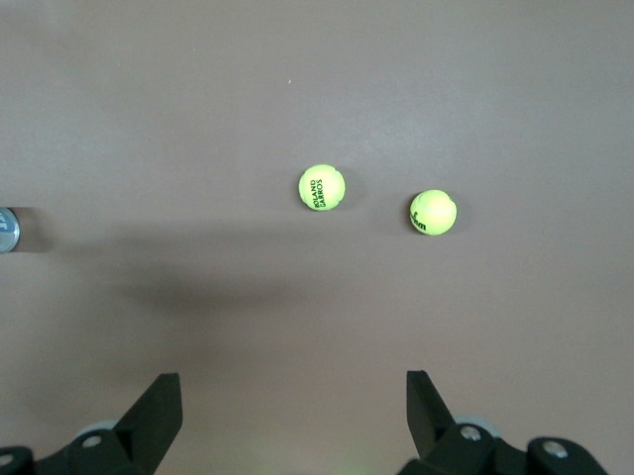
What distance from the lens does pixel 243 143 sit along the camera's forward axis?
600 mm

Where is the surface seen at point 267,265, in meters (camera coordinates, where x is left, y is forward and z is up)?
(0.084, 0.631, -0.044)

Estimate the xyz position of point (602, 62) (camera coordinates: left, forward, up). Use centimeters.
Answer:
(-42.4, 56.9, 26.4)

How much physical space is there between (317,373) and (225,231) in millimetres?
290

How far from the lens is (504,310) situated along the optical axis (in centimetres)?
63.4

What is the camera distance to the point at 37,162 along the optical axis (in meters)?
0.611

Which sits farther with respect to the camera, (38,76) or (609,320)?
(609,320)

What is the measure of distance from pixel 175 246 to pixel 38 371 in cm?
34.5

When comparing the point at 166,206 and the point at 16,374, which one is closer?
the point at 166,206

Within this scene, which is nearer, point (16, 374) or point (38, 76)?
point (38, 76)

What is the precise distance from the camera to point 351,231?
619 millimetres

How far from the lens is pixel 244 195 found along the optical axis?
24.15 inches

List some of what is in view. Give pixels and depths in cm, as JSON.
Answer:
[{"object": "balls", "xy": [323, 187], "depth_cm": 54.9}]

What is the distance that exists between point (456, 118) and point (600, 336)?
0.441 m

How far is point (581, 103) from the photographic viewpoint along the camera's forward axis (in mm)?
579

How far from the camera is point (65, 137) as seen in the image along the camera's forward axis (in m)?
0.604

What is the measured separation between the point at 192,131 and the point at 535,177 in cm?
54.3

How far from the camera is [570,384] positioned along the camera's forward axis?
2.142ft
